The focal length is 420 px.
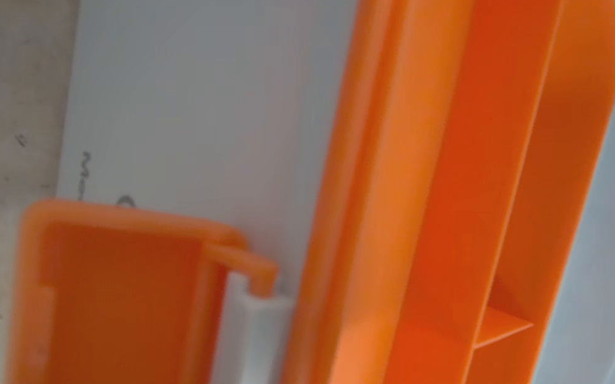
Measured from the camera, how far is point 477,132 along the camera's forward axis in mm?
107

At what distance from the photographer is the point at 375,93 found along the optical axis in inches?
2.48

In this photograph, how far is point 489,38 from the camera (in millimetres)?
106

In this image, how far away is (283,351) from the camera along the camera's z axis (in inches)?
2.48

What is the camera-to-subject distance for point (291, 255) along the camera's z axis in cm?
6.5

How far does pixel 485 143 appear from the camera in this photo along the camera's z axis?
10.6 centimetres

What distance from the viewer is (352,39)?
0.064m

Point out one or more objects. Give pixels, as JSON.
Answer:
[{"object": "dropped orange latch", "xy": [106, 368]}]

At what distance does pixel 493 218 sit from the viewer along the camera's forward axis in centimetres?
10.6
